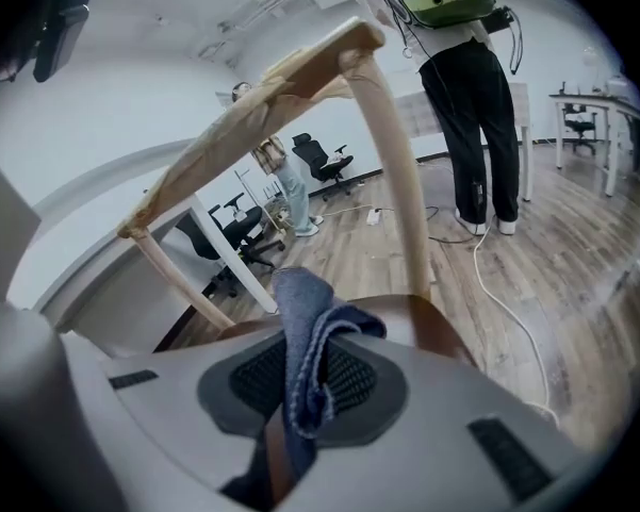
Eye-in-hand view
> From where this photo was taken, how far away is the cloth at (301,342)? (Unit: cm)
8.5 centimetres
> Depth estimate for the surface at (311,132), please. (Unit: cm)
230.2 centimetres
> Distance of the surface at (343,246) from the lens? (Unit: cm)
115.8 centimetres
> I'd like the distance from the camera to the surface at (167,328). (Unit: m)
0.965 metres
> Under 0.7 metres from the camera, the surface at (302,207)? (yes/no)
No
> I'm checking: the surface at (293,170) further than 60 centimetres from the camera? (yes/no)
Yes
